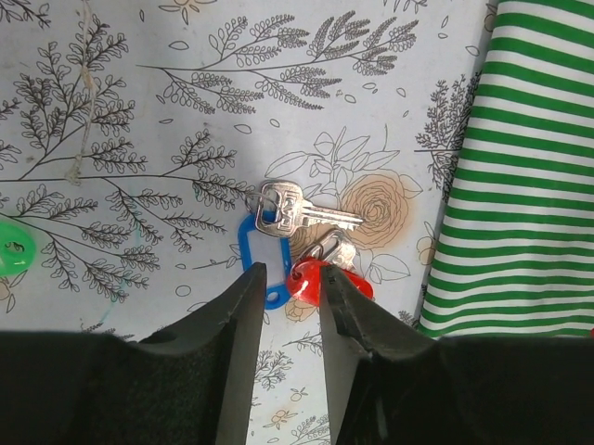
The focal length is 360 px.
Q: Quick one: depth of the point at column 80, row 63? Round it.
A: 12 cm.
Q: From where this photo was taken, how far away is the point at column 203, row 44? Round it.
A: 13 cm.
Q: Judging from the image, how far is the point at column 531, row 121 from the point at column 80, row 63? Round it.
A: 20 cm.
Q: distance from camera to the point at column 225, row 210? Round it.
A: 15 cm.
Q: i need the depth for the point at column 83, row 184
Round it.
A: 13 cm.
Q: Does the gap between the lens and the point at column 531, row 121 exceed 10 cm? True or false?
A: True.
